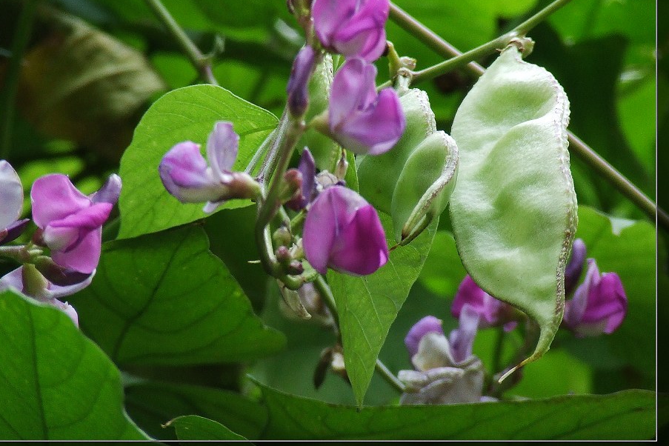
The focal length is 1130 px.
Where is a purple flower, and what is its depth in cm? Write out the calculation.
Pixel: (72, 219)
Edge pixels: (62, 175), (84, 273)
Size in the image = √((84 - 62)² + (273 - 175)²) = 100 px
True size ≈ 2.0 cm
Distance = focal length · true size / size in the image = 1130 · 2.0 / 100 = 22.6 cm
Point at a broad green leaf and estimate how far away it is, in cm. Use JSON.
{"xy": [473, 419], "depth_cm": 23.8}
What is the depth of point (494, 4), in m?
0.318
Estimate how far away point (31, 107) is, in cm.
30.7
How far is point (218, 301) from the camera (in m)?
0.243
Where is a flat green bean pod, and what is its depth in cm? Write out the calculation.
Pixel: (516, 190)
Edge pixels: (506, 49), (527, 361)
Size in the image = √((527 - 506)² + (361 - 49)²) = 313 px
True size ≈ 5.8 cm
Distance = focal length · true size / size in the image = 1130 · 5.8 / 313 = 20.9 cm
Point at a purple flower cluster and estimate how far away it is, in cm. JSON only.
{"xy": [341, 121], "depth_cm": 19.5}
